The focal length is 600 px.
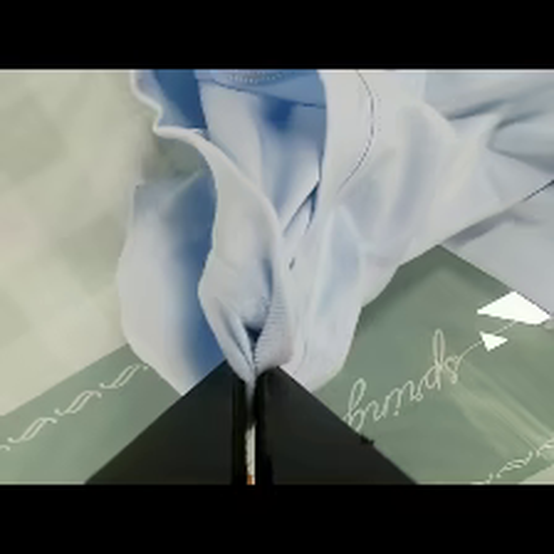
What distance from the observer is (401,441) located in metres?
0.44

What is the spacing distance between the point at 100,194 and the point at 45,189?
31mm

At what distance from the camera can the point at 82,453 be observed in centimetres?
40.3

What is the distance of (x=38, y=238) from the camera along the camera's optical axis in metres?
0.36

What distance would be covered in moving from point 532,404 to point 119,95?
0.37 metres

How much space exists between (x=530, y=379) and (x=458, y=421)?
0.204 ft

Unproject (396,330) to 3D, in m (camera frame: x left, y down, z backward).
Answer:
(-0.097, 0.030, -0.415)

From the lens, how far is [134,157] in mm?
352

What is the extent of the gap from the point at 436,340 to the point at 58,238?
10.41 inches

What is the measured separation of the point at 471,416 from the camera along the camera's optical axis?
447 millimetres

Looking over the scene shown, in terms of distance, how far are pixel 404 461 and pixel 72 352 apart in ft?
0.83

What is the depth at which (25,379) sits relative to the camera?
1.252 ft

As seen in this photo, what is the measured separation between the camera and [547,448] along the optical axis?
467 millimetres

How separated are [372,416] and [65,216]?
0.25 metres

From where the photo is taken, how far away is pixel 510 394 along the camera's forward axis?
446 mm

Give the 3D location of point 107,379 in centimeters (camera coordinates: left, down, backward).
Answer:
(9.9, 6.1, -39.1)

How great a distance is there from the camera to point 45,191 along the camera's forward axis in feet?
1.15

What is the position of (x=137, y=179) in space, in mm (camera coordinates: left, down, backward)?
(73, -65, -356)
